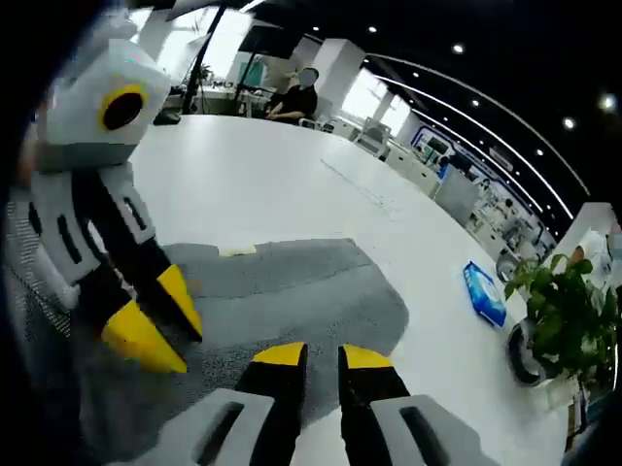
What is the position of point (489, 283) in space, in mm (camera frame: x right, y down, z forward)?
(426, 89, 378)

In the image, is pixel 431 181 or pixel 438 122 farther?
pixel 438 122

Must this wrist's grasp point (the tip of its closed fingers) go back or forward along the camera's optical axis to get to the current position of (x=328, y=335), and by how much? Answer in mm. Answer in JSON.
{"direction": "forward", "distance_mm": 38}

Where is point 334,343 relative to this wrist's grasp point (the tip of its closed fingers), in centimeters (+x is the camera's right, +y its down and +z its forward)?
(0.2, 2.6, 3.5)

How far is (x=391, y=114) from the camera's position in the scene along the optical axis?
16.639 feet

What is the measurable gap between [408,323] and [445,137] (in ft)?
23.360

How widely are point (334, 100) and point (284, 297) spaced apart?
4538 mm

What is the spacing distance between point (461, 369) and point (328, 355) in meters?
0.215

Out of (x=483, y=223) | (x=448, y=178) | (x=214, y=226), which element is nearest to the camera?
(x=214, y=226)

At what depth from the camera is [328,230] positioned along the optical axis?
12.27 inches

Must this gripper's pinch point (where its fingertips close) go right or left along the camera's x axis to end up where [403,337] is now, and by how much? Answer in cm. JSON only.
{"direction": "right", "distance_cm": 8.9}

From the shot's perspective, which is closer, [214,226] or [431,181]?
[214,226]

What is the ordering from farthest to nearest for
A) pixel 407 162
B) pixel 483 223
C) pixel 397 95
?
pixel 397 95
pixel 407 162
pixel 483 223

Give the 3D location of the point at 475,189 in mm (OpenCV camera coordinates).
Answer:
(1312, -494, 1300)

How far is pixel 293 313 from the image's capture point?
17.0cm

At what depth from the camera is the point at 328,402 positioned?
0.124 m

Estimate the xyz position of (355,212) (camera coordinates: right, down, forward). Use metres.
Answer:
(0.072, -0.073, 0.399)

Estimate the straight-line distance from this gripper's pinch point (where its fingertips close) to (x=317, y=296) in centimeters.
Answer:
6.8

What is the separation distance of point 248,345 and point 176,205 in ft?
0.682

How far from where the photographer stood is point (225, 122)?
1.882 ft

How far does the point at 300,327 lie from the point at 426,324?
0.186 meters

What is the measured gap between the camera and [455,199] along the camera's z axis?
4.245 feet

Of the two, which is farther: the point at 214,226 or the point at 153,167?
the point at 153,167

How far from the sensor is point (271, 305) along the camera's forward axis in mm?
167

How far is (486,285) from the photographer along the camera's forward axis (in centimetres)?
36.1

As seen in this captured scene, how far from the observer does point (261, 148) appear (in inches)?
18.98

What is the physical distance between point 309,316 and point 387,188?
58.7cm
